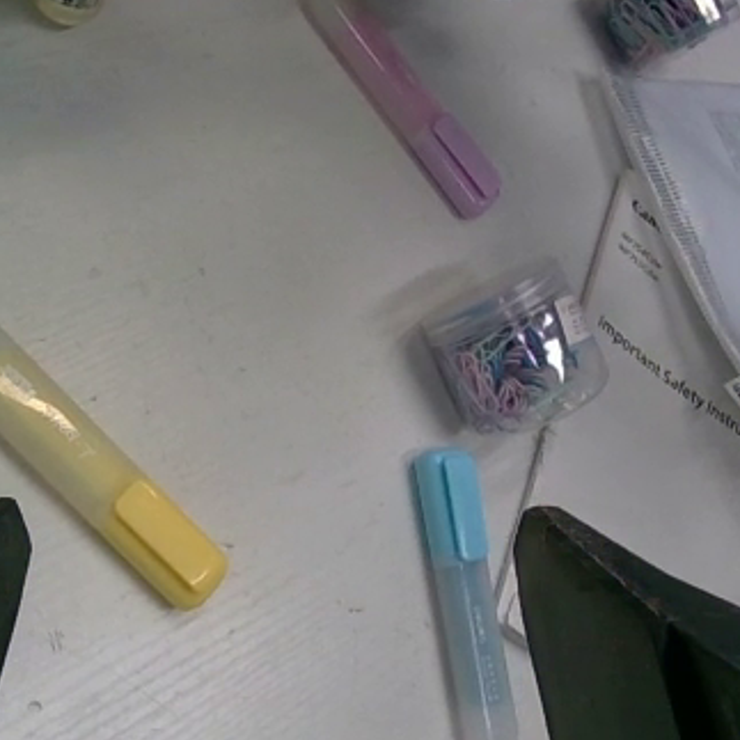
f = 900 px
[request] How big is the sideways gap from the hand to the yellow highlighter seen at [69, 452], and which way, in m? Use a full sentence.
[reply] The lateral move that lines the hand up with the yellow highlighter seen at [69, 452] is 0.065m to the left.
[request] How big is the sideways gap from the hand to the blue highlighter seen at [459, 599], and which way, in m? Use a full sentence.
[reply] The lateral move that lines the hand up with the blue highlighter seen at [459, 599] is 0.066m to the right.
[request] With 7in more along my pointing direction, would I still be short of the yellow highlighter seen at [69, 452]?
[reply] no
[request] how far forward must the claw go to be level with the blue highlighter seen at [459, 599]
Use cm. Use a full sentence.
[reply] The remaining forward travel before the fingers are even with the blue highlighter seen at [459, 599] is 8.5cm.
